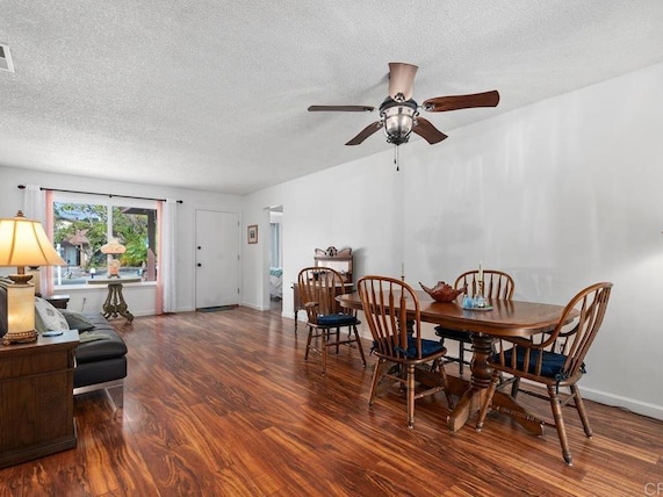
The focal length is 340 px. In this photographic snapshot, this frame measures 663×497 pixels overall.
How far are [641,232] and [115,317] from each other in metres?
6.76

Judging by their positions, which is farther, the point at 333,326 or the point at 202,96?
the point at 333,326

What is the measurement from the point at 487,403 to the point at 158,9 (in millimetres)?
2994

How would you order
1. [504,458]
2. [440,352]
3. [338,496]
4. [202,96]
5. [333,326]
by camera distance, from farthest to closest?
[333,326] → [202,96] → [440,352] → [504,458] → [338,496]

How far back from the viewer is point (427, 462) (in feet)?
5.95

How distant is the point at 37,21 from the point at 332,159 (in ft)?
10.7

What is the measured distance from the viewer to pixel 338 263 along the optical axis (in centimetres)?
482

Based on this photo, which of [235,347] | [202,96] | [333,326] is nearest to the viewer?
[202,96]

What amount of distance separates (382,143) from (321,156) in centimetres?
90

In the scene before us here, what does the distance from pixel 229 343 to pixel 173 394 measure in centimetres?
154

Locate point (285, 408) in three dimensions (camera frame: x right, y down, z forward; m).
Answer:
(-0.34, 1.17, 2.46)

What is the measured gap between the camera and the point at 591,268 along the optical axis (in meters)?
2.64

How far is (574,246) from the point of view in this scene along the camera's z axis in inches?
107

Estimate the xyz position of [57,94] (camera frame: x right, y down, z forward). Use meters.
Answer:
(-2.21, -1.24, 2.73)

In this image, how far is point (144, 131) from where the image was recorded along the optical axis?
3556 mm

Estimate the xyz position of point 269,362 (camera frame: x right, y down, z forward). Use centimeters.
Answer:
(-63, 118, 348)

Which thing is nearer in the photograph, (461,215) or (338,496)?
(338,496)

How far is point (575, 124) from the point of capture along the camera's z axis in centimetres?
272

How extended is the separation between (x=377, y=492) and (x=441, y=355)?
3.39 feet

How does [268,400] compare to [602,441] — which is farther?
[268,400]

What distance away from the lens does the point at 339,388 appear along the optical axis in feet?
9.28

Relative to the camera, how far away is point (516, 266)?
10.1 ft

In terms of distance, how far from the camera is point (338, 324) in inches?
129
